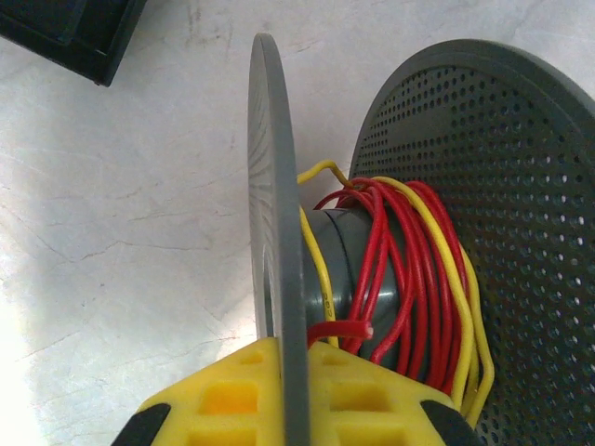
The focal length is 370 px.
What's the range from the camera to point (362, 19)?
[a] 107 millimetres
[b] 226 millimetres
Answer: b
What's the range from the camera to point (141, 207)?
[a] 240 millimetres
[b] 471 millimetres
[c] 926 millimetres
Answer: a
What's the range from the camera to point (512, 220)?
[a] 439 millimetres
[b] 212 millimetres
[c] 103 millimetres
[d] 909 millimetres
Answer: c
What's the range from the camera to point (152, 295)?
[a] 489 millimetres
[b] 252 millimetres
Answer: b
